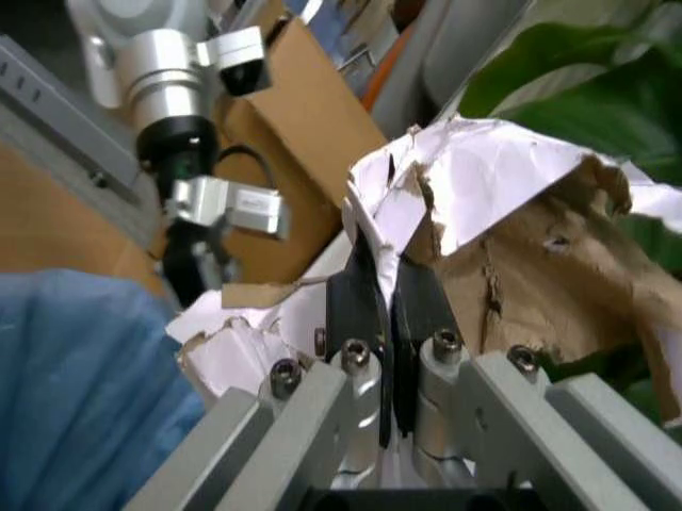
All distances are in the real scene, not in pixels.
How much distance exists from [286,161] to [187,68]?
469 millimetres

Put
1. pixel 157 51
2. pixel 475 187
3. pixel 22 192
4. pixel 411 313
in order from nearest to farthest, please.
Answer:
pixel 411 313
pixel 475 187
pixel 157 51
pixel 22 192

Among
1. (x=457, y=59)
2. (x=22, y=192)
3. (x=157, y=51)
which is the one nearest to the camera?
(x=157, y=51)

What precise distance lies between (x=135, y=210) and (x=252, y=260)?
1.111 ft

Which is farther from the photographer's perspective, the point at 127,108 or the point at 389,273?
the point at 127,108

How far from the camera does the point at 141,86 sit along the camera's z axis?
34.9 centimetres

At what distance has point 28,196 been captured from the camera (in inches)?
28.04

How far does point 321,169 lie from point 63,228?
56.2 centimetres

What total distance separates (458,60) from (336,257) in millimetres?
613

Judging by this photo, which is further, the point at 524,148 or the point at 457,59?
the point at 457,59

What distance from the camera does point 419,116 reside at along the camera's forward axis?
1.086 metres

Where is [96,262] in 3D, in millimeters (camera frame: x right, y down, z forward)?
(-523, 5, 749)

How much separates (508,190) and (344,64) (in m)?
1.257

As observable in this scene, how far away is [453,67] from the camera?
1.003 meters

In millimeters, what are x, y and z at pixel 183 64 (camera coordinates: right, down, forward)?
(-158, -152, 356)

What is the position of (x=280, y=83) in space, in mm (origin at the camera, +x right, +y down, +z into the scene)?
(-117, -277, 724)

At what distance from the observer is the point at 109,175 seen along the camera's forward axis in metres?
0.863

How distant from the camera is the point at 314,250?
0.933 meters

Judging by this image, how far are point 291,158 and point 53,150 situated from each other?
1.835 feet

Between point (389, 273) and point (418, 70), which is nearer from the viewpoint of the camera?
point (389, 273)

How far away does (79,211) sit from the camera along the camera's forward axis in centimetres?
79.3

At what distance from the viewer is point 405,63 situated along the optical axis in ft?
3.483

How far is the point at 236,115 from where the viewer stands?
0.771m
